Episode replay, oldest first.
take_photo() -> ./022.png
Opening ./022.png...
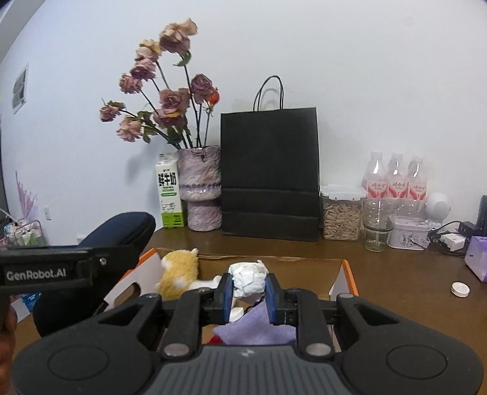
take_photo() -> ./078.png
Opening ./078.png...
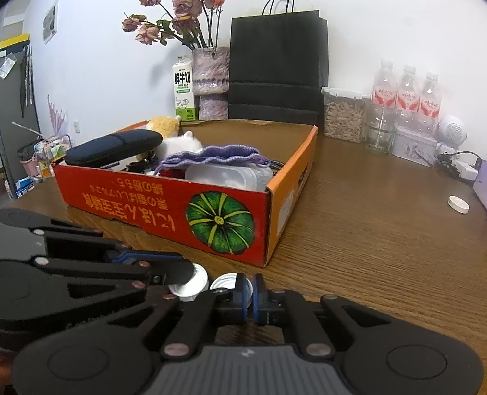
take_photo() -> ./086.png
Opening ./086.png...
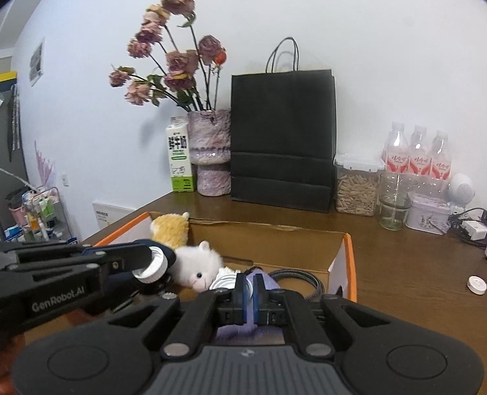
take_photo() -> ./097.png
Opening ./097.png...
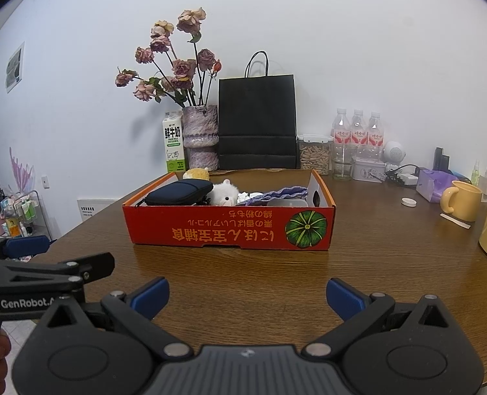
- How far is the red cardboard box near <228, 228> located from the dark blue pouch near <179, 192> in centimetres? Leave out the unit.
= 10.0
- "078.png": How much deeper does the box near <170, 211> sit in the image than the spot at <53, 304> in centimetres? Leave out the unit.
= 14.1
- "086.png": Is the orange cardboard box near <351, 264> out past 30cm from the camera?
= No.
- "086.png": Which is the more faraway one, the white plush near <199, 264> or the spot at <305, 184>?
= spot at <305, 184>
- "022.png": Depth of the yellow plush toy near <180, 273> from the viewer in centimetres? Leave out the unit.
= 33.9
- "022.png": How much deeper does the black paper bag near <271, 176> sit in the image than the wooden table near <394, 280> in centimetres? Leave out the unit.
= 22.1
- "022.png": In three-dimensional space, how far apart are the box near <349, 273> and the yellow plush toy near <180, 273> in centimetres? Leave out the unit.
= 24.3
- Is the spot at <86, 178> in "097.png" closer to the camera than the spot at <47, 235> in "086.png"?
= Yes.
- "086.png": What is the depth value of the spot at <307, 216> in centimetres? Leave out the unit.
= 53.3
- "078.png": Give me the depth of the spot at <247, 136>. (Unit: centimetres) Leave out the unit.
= 38.7
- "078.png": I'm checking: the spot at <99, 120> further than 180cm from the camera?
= No.
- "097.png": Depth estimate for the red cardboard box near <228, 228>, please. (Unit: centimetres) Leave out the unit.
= 34.7
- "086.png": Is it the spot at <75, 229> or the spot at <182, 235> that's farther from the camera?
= spot at <75, 229>
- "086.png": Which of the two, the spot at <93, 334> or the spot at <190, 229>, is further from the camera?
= spot at <190, 229>
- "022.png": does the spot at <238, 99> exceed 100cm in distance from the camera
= No.
